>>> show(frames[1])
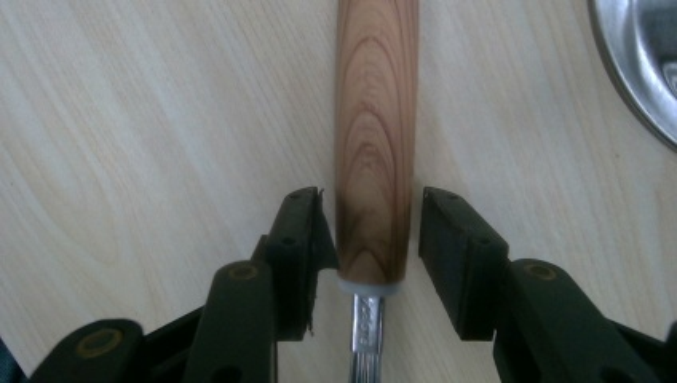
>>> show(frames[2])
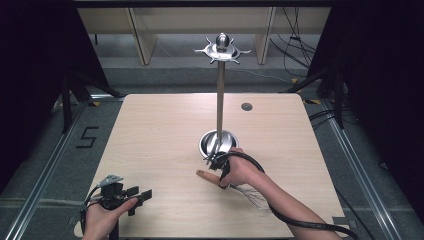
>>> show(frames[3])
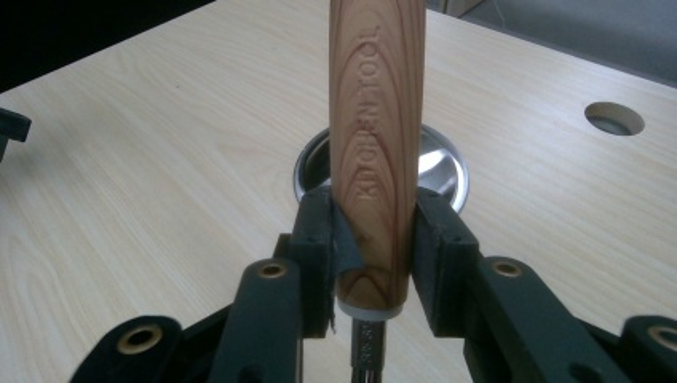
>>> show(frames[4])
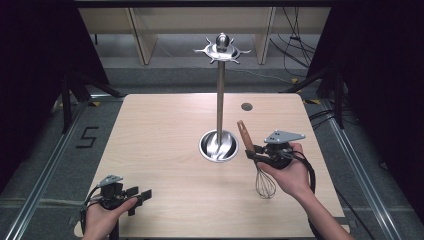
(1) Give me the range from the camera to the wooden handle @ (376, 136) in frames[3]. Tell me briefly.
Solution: It's about 8.1 cm away.
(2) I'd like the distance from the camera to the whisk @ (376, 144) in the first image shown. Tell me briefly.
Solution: Roughly 9.9 cm from the viewpoint.
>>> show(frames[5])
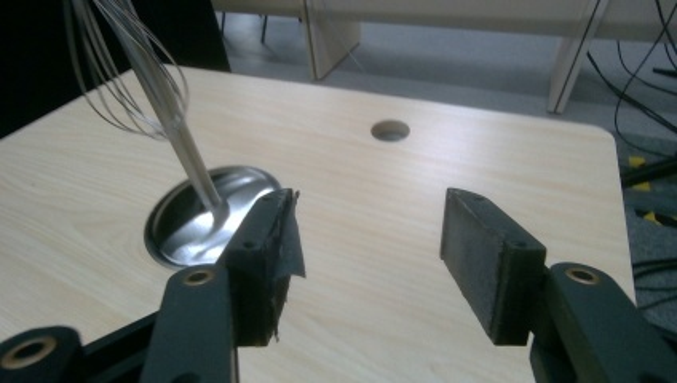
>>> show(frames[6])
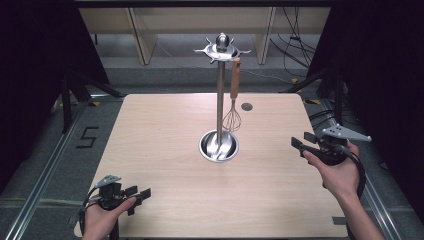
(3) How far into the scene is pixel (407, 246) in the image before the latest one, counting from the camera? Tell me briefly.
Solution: 31.6 cm or so.
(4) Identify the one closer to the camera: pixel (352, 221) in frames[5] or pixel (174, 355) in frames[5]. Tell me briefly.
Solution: Pixel (174, 355) in frames[5], by the look of it.
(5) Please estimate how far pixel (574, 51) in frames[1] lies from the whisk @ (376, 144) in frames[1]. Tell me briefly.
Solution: Estimated: 6.6 cm.
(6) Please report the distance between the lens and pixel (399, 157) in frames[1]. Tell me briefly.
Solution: Roughly 10.1 cm from the viewpoint.
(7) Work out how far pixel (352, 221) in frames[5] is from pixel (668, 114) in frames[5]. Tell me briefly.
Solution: Around 200.1 cm, point to point.
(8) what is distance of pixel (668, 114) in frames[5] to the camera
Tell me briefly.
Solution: I'd estimate 159.7 cm.
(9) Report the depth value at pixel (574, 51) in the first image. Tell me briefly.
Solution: Approximately 10.3 cm.
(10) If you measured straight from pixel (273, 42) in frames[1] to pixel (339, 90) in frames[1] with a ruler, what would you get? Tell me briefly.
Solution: I'd say 2.7 cm.
